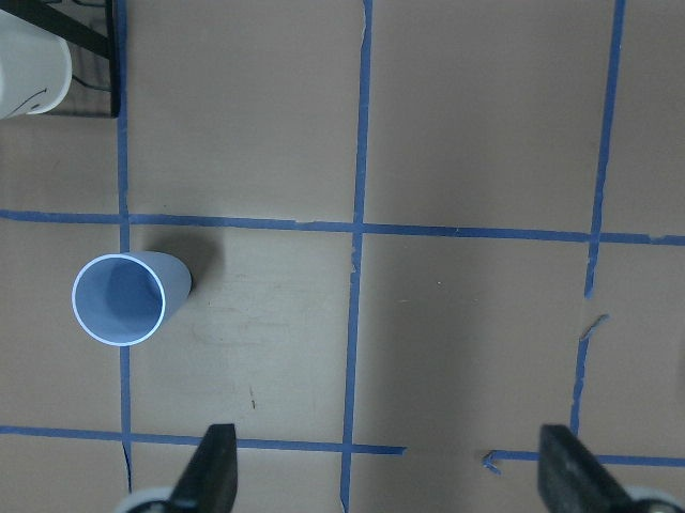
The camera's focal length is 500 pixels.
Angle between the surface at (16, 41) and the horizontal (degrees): 85
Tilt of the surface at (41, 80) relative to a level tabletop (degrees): 87
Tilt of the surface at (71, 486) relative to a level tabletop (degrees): 0
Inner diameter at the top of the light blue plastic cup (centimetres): 7.3
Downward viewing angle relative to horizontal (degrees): 83
